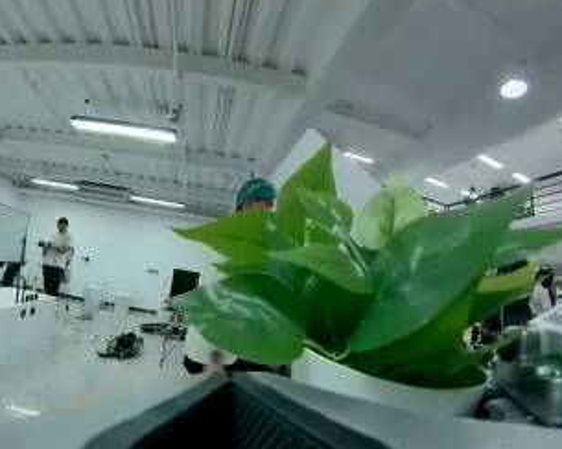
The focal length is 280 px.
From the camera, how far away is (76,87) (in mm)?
2292

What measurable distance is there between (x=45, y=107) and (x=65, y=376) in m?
3.187

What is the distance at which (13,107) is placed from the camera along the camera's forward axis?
2.468 metres

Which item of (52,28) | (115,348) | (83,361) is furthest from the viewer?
(115,348)

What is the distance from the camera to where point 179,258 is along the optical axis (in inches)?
196.60

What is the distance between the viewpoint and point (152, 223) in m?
4.898

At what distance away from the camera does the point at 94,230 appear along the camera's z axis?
179.43 inches

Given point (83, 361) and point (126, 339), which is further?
point (126, 339)

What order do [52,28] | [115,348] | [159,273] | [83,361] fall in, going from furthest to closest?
[159,273]
[115,348]
[83,361]
[52,28]

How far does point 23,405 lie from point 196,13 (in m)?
3.183

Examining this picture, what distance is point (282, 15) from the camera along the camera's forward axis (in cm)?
164.1

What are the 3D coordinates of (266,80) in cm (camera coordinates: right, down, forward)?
(-9.0, -114.1, 207.5)

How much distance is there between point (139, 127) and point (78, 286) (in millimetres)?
3732

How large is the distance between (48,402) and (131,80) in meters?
3.006

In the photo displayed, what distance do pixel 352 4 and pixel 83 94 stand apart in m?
2.762

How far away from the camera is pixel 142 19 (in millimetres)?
1594

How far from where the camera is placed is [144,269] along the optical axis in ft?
15.658

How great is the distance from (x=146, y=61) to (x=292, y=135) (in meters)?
1.489

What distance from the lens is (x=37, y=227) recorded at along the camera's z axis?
412.0cm

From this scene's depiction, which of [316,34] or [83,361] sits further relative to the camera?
[83,361]

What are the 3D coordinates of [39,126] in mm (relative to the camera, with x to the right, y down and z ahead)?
(-3405, -1514, 3005)

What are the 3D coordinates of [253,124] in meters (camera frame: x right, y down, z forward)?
(-0.290, -1.133, 3.036)

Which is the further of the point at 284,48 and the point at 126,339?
the point at 126,339
